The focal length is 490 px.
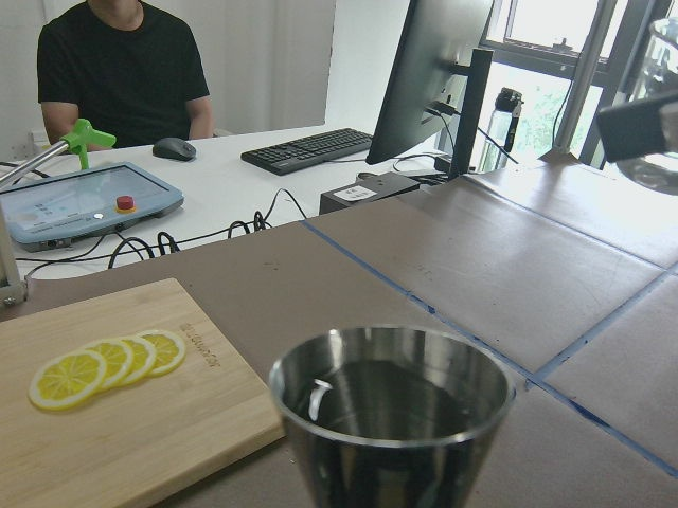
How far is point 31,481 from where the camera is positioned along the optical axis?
32.4cm

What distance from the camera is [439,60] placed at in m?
0.935

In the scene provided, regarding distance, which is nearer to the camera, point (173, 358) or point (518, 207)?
point (173, 358)

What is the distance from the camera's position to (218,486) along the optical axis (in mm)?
356

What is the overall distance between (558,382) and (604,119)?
0.357 metres

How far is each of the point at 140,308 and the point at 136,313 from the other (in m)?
0.010

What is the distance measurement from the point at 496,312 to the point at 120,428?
42.1 centimetres

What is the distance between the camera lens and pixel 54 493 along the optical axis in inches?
12.57

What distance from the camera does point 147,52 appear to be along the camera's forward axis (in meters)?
1.481

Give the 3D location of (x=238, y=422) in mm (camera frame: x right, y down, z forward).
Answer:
(-79, 130, 386)

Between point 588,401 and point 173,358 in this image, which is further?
point 588,401

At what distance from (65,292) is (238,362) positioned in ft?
0.722

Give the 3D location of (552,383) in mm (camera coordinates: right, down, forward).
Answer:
(213, 127, 493)

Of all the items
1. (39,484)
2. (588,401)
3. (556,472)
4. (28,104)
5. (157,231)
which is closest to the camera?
(39,484)

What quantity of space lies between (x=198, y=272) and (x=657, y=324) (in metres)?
0.569

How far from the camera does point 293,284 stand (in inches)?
23.46

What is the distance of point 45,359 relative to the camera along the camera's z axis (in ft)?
1.378

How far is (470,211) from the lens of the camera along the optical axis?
854mm

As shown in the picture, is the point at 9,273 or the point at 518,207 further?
the point at 518,207

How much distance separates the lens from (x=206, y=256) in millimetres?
627

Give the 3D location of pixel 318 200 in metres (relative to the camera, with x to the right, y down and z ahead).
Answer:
(-0.046, -0.122, 1.071)

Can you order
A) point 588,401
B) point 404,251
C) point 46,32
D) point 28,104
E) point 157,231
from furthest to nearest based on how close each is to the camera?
point 28,104 > point 46,32 > point 157,231 > point 404,251 > point 588,401

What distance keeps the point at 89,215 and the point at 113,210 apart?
40 mm
